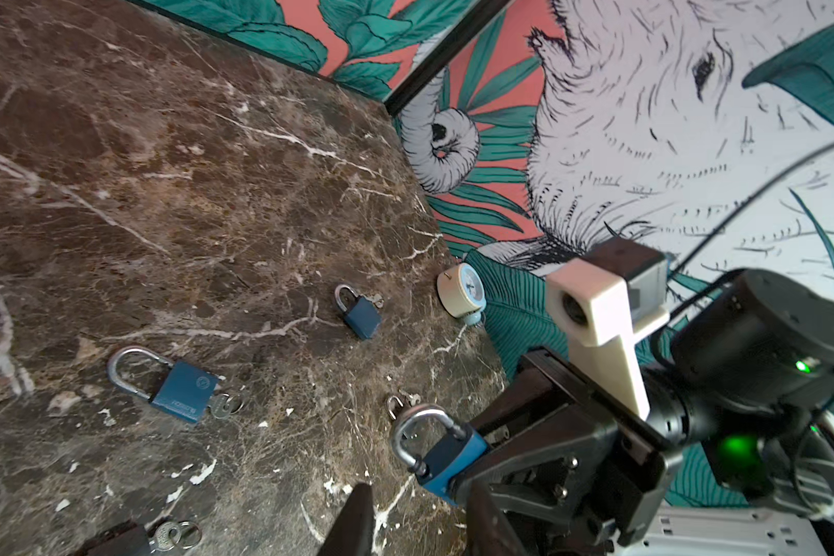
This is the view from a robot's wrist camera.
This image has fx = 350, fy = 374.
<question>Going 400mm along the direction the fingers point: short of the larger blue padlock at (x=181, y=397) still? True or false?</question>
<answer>False.</answer>
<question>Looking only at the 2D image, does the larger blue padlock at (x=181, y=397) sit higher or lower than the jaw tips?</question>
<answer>Higher.</answer>
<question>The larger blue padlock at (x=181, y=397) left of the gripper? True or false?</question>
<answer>True.</answer>
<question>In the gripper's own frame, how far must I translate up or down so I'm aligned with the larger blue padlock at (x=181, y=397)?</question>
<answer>97mm down.</answer>
